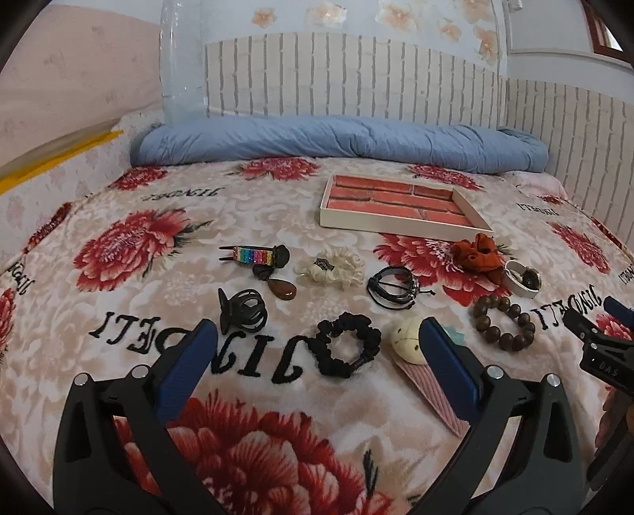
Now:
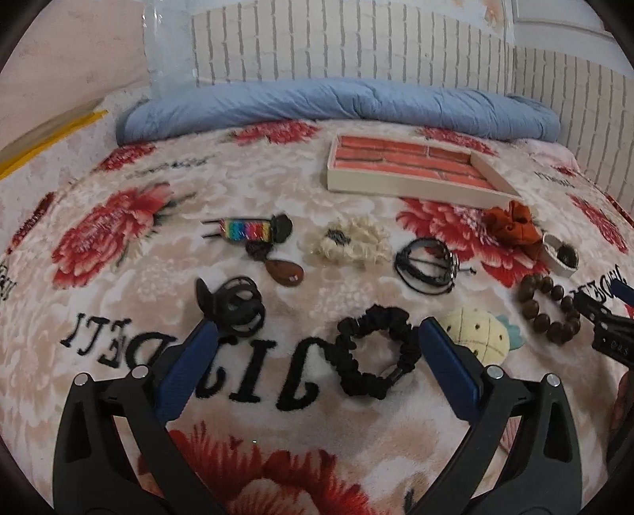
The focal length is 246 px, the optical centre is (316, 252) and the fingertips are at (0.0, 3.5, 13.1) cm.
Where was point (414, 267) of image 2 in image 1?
[382, 288]
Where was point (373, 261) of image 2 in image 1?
[348, 283]
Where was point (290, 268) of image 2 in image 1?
[287, 286]
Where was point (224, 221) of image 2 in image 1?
[237, 248]
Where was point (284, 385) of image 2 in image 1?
[277, 366]
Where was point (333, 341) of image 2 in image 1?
[314, 336]
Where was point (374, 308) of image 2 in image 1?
[345, 315]
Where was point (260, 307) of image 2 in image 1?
[263, 311]
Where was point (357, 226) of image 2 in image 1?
[339, 256]
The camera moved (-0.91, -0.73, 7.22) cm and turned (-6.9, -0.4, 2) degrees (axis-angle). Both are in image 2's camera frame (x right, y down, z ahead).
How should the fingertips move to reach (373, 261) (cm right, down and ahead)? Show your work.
Match in image 1: (348, 283)
Lens distortion: small
Without the rotation = (348, 283) rotated by (6.9, 0.4, -2) degrees = (350, 252)
Shift in x = 350 - 373 = -23 px
Pixels from centre = 350 - 316 = 34 px
Depth = (focal length * move right - pixels from centre * move ahead) / shift = (246 * (-0.91) - 34 * 7.22) / (-23) = (-223.86 - 245.48) / (-23) = -469.34 / (-23) = 20.4 cm
Right of the camera = (x - centre x) * depth / focal length = (373 - 316) * 20.4 / 246 = 4.7 cm
Down from the camera = (y - centre y) * depth / focal length = (261 - 252) * 20.4 / 246 = 0.7 cm
Offset = (right, down, depth) - fingertips = (4.7, 0.7, 20.4) - (0.0, 3.5, 13.1) = (4.7, -2.8, 7.3) cm
Would the fingertips close on that exact spot? no
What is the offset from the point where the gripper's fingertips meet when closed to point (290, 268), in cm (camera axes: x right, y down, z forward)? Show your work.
Match in image 1: (287, 286)
Lens distortion: too large to triangulate
Estimated depth ≈ 21.4 cm
Right of the camera = (x - centre x) * depth / focal length = (290 - 316) * 21.4 / 246 = -2.3 cm
Down from the camera = (y - centre y) * depth / focal length = (268 - 252) * 21.4 / 246 = 1.4 cm
Offset = (right, down, depth) - fingertips = (-2.3, 1.4, 21.4) - (0.0, 3.5, 13.1) = (-2.3, -2.1, 8.3) cm
Would the fingertips close on that exact spot? no
